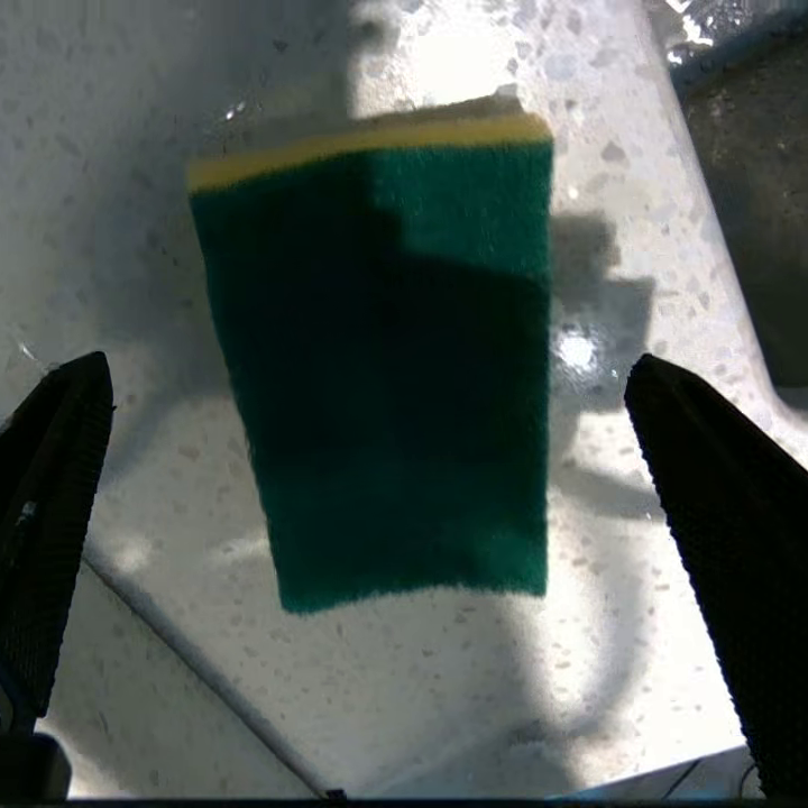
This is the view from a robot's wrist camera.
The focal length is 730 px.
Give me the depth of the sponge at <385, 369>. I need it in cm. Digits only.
13.0
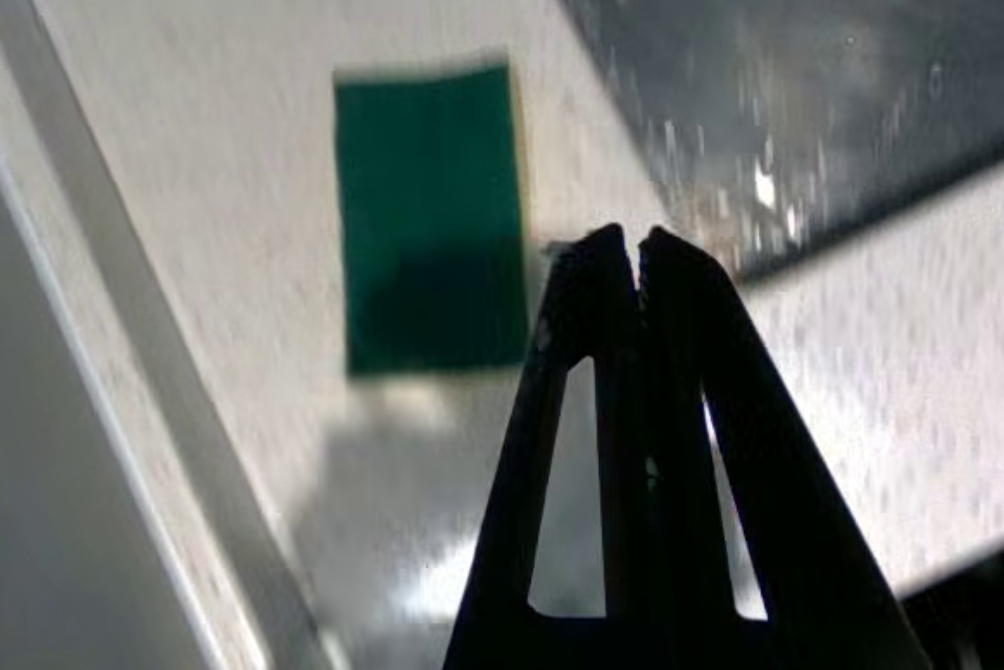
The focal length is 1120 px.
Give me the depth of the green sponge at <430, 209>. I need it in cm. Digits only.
32.8
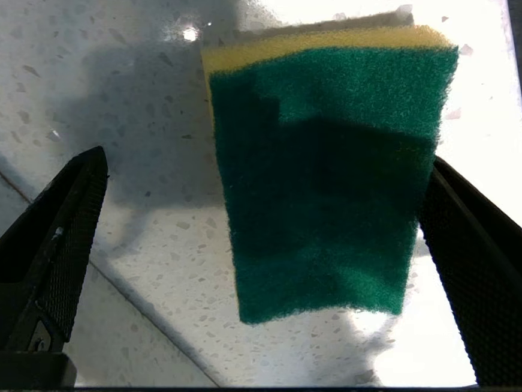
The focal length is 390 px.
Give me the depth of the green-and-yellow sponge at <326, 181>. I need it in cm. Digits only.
11.2
